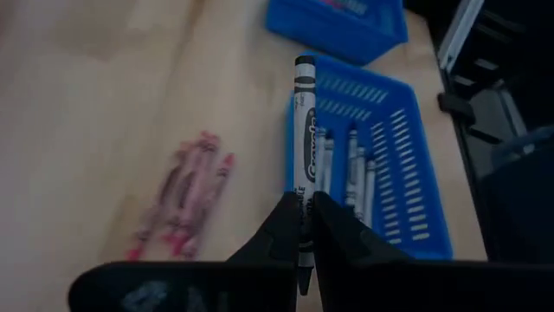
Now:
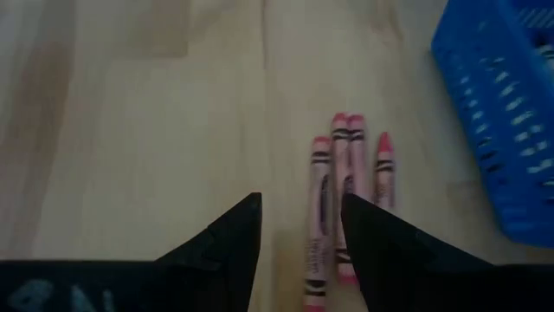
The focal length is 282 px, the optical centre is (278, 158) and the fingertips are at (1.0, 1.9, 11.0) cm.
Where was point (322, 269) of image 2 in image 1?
[149, 225]
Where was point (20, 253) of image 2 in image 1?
out of view
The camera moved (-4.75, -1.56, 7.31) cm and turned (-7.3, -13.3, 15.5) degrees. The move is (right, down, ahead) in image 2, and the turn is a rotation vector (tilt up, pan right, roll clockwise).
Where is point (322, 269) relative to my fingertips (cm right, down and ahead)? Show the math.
In image 1: (149, 225)
Lens distortion: small
Without the rotation = (149, 225) rotated by (7.3, 13.3, -15.5) degrees = (239, 206)
Parallax in x = 239 - 322 = -83 px
Pixels from centre = 239 - 278 = -39 px
Depth = (focal length · move right - pixels from centre · move ahead) / parallax = (282 · (-4.75) - (-39) · 7.31) / (-83) = (-1339.5 - (-285.09)) / (-83) = -1054.41 / (-83) = 12.7 cm
Right of the camera = (x - centre x) · depth / focal length = (322 - 278) · 12.7 / 282 = 2.0 cm
Down from the camera = (y - centre y) · depth / focal length = (269 - 158) · 12.7 / 282 = 5.0 cm
Offset = (right, down, depth) - fingertips = (2.0, 5.0, 12.7) - (1.0, 1.9, 11.0) = (1.0, 3.1, 1.7) cm
Would the fingertips close on that exact spot? no
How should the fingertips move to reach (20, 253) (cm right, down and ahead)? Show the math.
In image 1: out of view, so can't triangulate
Depth ≈ 12.7 cm
Right of the camera ≈ -11.8 cm
Down from the camera ≈ 4.3 cm
Offset = (right, down, depth) - fingertips = (-11.8, 4.3, 12.7) - (1.0, 1.9, 11.0) = (-12.8, 2.4, 1.7) cm
Would the fingertips close on that exact spot? no
